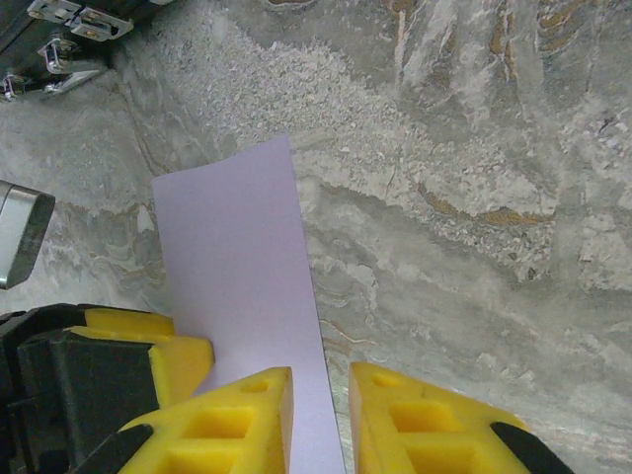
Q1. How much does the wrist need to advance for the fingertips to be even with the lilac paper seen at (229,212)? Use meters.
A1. Around 0.109 meters

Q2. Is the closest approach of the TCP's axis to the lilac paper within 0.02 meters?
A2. No

